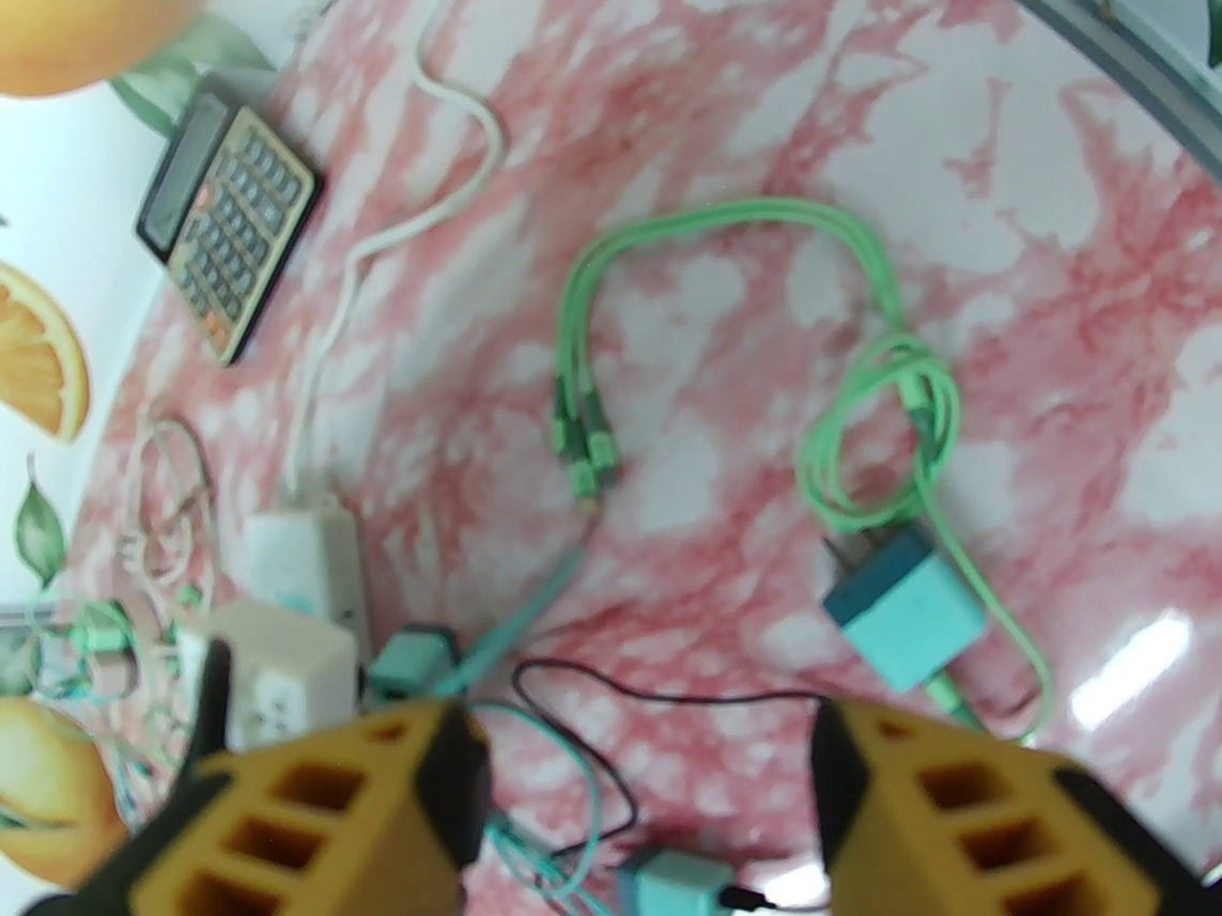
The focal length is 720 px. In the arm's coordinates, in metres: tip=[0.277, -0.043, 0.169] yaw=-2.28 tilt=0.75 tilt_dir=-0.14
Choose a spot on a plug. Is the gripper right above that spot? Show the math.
Plug: pixel (905, 610)
Going straight down, the gripper lands at: (848, 597)
Error right in the picture ≈ 0.020 m
Error up in the picture ≈ -0.004 m
Picture right, in the arm's axes = (cos(yaw), sin(yaw)) = (cos(-2.28), sin(-2.28)) = (-0.651, -0.759)
Picture up, in the arm's axes = (-sin(yaw), cos(yaw)) = (0.759, -0.651)
Move = error right · picture right + error up · picture up = 0.020 · (-0.651, -0.759) + (-0.004) · (0.759, -0.651) = (-0.016, -0.013) m
New position = tip + move = (0.277, -0.043) + (-0.016, -0.013) = (0.261, -0.056) m
Length of the move = √((-0.016)² + (-0.013)²) = 0.021 m
Lined up (within 0.02 m)? 0.021 ≥ 0.02, so no
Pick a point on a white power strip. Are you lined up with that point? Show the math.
White power strip: pixel (296, 663)
Going straight down, the gripper lands at: (848, 597)
Error right in the picture ≈ -0.100 m
Error up in the picture ≈ -0.006 m
Picture right, in the arm's axes = (cos(yaw), sin(yaw)) = (cos(-2.28), sin(-2.28)) = (-0.651, -0.759)
Picture up, in the arm's axes = (-sin(yaw), cos(yaw)) = (0.759, -0.651)
Move = error right · picture right + error up · picture up = -0.100 · (-0.651, -0.759) + (-0.006) · (0.759, -0.651) = (0.061, 0.080) m
New position = tip + move = (0.277, -0.043) + (0.061, 0.080) = (0.338, 0.037) m
Length of the move = √(0.061² + 0.080²) = 0.101 m
Lined up (within 0.02 m)? 0.101 ≥ 0.02, so no
